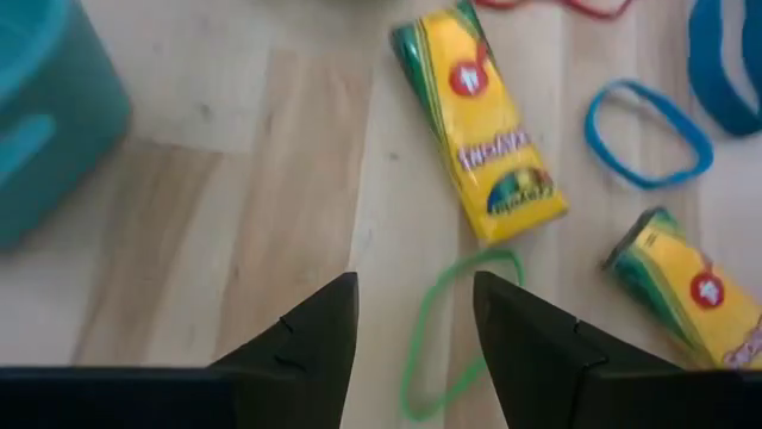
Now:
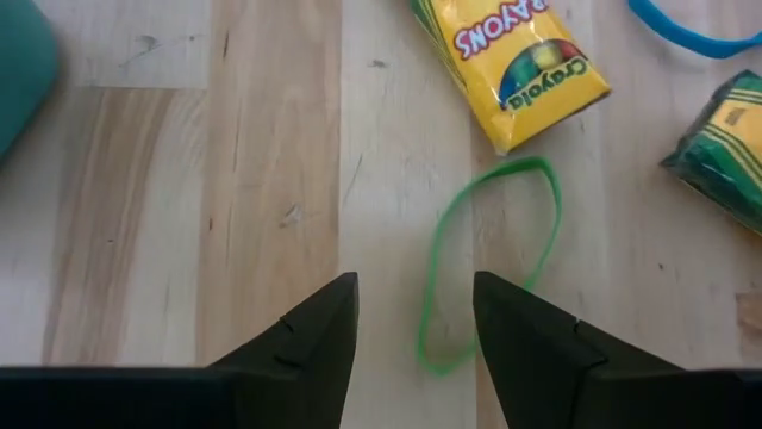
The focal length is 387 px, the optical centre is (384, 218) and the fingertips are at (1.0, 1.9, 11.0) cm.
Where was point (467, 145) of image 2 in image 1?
[455, 233]
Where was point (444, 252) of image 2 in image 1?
[429, 319]
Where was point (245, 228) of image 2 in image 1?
[267, 281]
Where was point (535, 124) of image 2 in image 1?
[511, 229]
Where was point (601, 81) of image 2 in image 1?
[562, 202]
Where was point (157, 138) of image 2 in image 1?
[201, 193]
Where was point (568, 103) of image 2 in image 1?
[537, 217]
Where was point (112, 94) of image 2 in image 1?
[167, 149]
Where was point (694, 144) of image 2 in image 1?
[622, 257]
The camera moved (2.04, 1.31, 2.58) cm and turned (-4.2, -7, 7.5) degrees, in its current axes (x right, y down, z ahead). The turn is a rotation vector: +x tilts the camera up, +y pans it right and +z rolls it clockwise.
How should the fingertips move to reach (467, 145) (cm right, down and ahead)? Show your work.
Match in image 1: (455, 233)
Lens distortion: small
Corrected for the turn = (455, 233) rotated by (4.2, 7, -7.5) degrees = (505, 192)
Parallax in y = 192 − 145 = 47 px
Pixels from centre = 192 − 218 = -26 px
Depth = (focal length × move down − pixels from centre × move ahead) ÷ parallax = (387 × 1.31 − (-26) × 2.58) ÷ 47 = (506.97 − (-67.08)) ÷ 47 = 574.05 ÷ 47 = 12.2 cm
Right of the camera = (x − centre x) × depth ÷ focal length = (467 − 384) × 12.2 ÷ 387 = 2.6 cm
Down from the camera = (y − centre y) × depth ÷ focal length = (145 − 218) × 12.2 ÷ 387 = -2.3 cm
Offset = (right, down, depth) − fingertips = (2.6, -2.3, 12.2) − (1.0, 1.9, 11.0) = (1.6, -4.2, 1.2) cm
Between the fingers? no
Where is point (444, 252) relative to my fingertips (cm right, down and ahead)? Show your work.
Match in image 1: (429, 319)
Lens distortion: small
Corrected for the turn = (429, 319) rotated by (4.2, 7, -7.5) degrees = (488, 281)
Parallax in x = 488 − 444 = 44 px
Pixels from centre = 488 − 384 = 104 px
Depth = (focal length × move right − pixels from centre × move ahead) ÷ parallax = (387 × 2.04 − 104 × 2.58) ÷ 44 = (789.48 − 268.32) ÷ 44 = 521.16 ÷ 44 = 11.8 cm
Right of the camera = (x − centre x) × depth ÷ focal length = (444 − 384) × 11.8 ÷ 387 = 1.8 cm
Down from the camera = (y − centre y) × depth ÷ focal length = (252 − 218) × 11.8 ÷ 387 = 1.0 cm
Offset = (right, down, depth) − fingertips = (1.8, 1.0, 11.8) − (1.0, 1.9, 11.0) = (0.8, -0.9, 0.8) cm
Between the fingers? maybe
